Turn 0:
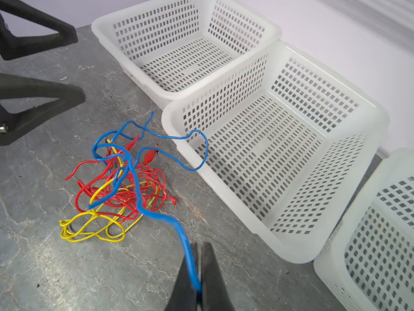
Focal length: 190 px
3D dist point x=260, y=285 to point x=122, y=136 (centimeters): 33.7
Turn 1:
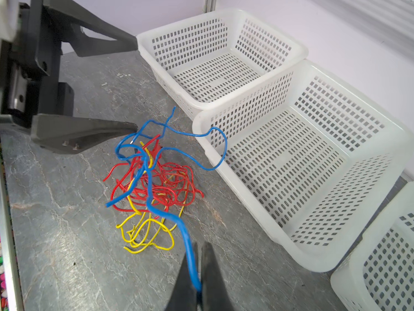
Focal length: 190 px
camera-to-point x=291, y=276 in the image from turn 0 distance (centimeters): 30.2
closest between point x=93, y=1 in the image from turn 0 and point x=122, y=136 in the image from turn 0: point x=122, y=136 in the image from turn 0
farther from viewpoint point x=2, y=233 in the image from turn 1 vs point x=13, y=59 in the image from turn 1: point x=2, y=233 in the image from turn 1
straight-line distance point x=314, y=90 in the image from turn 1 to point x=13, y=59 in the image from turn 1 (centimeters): 51.3
